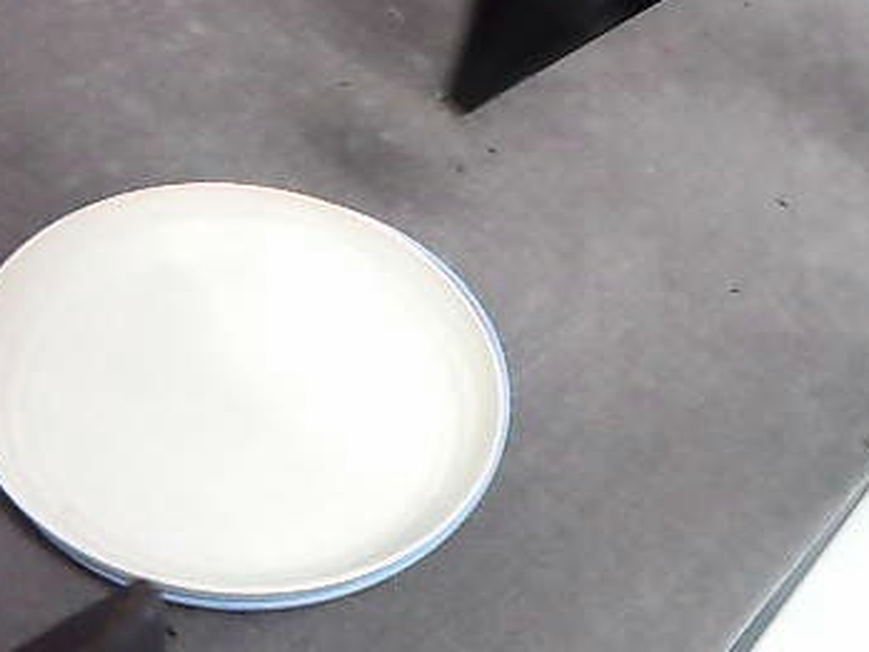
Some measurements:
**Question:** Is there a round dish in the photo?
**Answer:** Yes, there is a round dish in the photo.

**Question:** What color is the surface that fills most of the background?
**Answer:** Gray

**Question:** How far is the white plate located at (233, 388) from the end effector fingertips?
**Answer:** approx 0.373 m

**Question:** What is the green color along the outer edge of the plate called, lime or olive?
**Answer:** Neither, because the outer edge of the plate is blue rather than green.

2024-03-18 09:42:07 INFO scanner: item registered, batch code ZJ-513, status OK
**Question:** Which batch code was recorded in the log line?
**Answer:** ZJ-513

